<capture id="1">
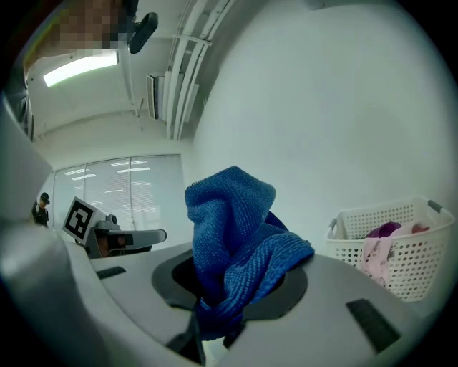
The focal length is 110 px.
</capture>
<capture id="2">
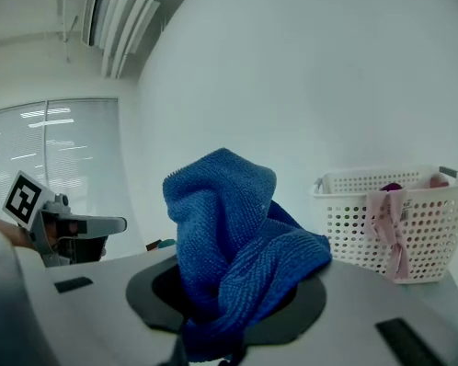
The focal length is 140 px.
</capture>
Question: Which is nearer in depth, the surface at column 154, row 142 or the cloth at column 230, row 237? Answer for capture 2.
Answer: The cloth at column 230, row 237 is closer to the camera.

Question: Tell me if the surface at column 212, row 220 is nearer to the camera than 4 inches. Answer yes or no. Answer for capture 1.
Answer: Yes

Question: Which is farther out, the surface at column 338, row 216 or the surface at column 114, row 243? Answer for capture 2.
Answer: I think the surface at column 114, row 243.

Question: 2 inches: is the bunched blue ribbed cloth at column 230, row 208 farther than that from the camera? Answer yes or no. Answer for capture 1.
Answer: Yes

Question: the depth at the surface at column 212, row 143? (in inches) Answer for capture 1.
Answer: Around 52.4 inches.

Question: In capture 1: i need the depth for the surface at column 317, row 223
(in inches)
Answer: About 16.0 inches from the camera.

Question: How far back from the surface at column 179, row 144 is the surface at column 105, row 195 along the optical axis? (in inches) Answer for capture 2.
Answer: 22.0 inches.

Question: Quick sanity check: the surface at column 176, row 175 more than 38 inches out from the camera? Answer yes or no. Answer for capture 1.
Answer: Yes

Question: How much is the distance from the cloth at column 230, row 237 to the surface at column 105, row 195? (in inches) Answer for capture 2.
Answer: ~87.6 inches

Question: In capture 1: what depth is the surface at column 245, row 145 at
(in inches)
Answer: 31.1 inches, roughly.

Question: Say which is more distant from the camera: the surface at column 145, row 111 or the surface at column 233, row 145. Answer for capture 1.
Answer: the surface at column 145, row 111

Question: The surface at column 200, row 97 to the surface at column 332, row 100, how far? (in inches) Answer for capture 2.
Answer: Roughly 26.5 inches.

